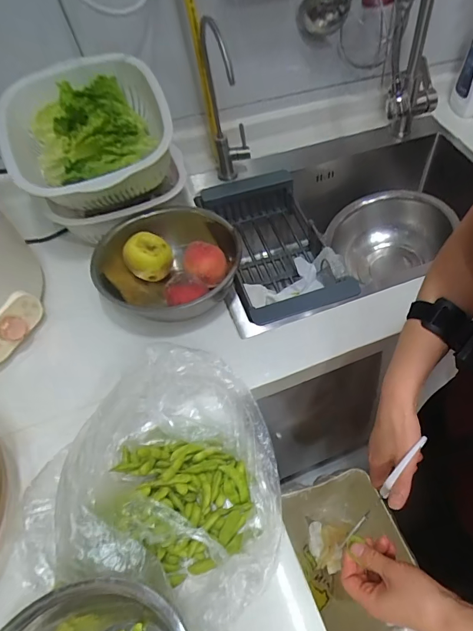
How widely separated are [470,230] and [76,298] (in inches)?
23.85

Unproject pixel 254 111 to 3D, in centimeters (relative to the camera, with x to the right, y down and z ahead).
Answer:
(5.9, -40.7, 86.7)

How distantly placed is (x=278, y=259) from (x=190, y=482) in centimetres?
51.5

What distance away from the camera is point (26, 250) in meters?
0.704

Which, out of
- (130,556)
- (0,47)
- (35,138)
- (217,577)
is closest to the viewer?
(130,556)

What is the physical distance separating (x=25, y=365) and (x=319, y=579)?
60.7 centimetres

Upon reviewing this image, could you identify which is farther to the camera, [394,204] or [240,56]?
[394,204]

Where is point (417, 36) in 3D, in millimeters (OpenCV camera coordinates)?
(367, -528, 766)

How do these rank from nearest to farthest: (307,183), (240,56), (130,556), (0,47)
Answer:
(130,556) → (240,56) → (307,183) → (0,47)

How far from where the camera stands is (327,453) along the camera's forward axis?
43.64 inches

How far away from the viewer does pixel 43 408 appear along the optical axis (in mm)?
573

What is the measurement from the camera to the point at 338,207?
3.048 ft

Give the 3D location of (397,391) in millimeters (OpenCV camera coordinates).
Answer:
(179, 86, 368)

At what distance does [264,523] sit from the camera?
0.403 m

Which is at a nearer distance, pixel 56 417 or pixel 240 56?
pixel 56 417

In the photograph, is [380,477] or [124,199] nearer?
[380,477]

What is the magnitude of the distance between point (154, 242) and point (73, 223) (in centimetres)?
12.3

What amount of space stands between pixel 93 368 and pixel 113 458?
0.190 metres

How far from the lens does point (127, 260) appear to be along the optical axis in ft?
2.209

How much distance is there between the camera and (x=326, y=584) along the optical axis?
0.571 m

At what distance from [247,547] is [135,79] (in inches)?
26.38

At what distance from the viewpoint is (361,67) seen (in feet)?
2.853

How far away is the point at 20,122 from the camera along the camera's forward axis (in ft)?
2.192
